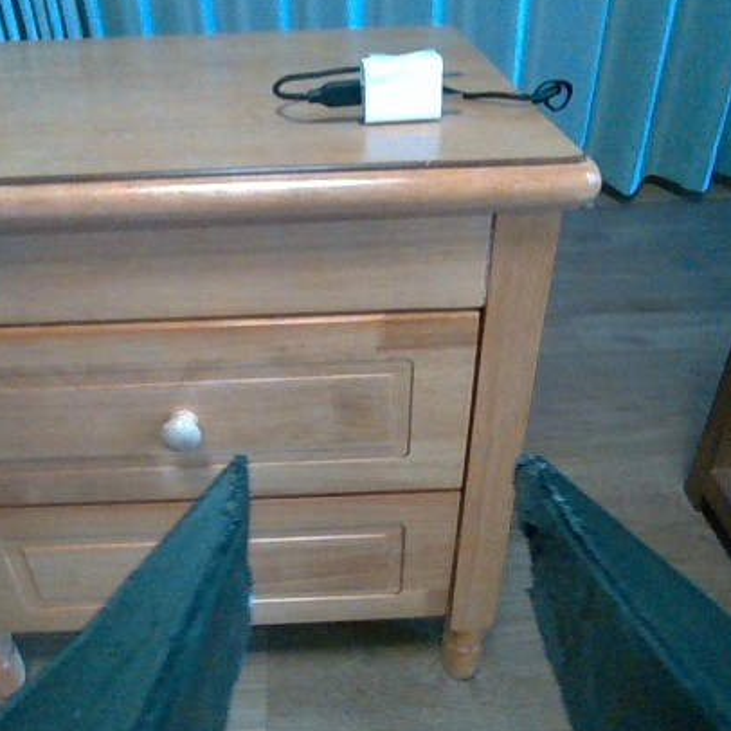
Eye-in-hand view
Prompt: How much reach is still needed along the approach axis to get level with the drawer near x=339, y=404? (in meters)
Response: approximately 0.29 meters

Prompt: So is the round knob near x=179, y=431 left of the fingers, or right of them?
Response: left

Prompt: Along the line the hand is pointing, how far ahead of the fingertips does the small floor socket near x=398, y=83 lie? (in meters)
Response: approximately 0.36 meters

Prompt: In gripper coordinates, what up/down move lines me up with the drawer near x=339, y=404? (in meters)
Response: down by 0.21 meters

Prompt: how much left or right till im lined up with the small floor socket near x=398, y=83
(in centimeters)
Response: right by 4 centimeters

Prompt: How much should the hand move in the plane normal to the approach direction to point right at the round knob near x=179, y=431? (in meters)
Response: left by 0.09 meters, down by 0.22 meters

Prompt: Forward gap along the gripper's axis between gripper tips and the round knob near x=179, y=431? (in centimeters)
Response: approximately 27 centimeters

